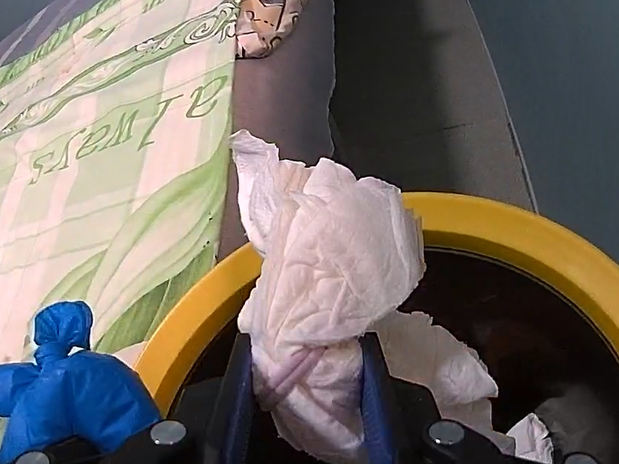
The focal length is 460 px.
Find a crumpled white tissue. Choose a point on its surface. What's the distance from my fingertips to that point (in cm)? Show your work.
Where the fingertips would meet: pixel (311, 355), depth ≈ 12.9 cm
Crumpled white tissue: pixel (339, 267), depth ≈ 11.6 cm
Forward = object depth - fingertip depth = 11.6 - 12.9 = -1.3 cm
Right of the fingertips ≈ 0.7 cm
Down from the fingertips ≈ -2.7 cm
Straight-line distance = √(forward² + right² + down²) = √((-1.3)² + 0.7² + (-2.7)²) = 3.1 cm
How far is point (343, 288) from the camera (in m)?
0.113
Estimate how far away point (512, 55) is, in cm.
72.5
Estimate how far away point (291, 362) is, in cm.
10.8
